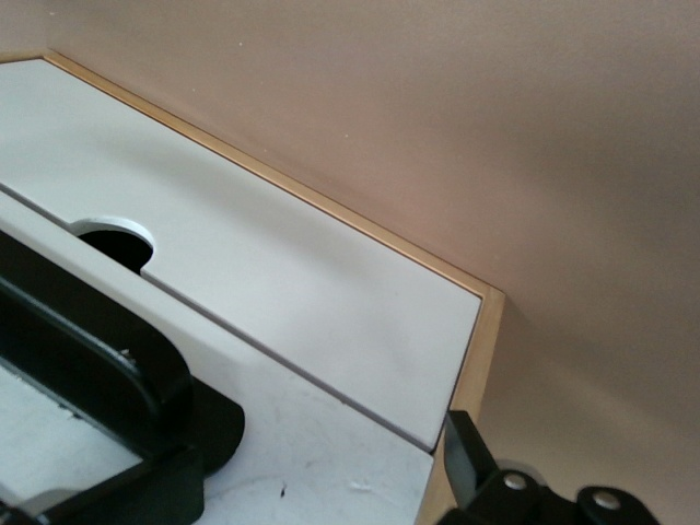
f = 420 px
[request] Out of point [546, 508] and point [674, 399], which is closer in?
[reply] Point [546, 508] is closer.
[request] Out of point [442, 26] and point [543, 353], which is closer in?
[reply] Point [442, 26] is closer.
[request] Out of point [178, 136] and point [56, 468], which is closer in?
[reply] Point [56, 468] is closer.
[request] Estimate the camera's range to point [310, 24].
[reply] Estimated at 20.2 centimetres.
